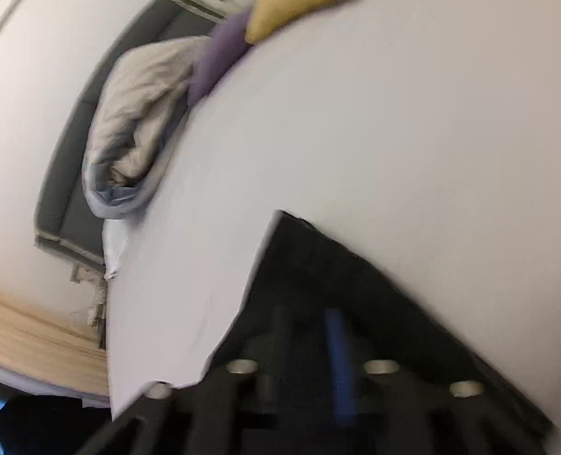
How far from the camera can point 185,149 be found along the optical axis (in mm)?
777

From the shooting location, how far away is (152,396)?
6.6 centimetres

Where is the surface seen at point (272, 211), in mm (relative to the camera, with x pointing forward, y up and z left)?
(278, 16, 8)

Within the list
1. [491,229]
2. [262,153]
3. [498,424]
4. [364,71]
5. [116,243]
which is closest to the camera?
[498,424]

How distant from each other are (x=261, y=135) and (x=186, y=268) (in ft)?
0.736

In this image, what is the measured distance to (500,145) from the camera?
12.1 cm

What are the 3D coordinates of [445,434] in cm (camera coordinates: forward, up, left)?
(4.9, -5.3, -4.1)

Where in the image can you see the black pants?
(309, 261)

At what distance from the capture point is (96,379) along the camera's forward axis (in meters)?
1.435

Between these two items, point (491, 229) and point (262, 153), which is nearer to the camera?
point (491, 229)

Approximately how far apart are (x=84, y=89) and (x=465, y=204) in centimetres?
216.7

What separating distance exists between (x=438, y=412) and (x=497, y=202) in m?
0.112

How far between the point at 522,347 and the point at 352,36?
14.24 inches

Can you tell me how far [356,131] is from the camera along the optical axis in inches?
8.72

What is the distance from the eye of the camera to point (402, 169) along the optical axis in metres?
0.172

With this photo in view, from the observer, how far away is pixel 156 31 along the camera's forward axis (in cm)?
150.5

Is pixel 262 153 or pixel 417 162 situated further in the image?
pixel 262 153

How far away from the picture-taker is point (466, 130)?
0.467 feet
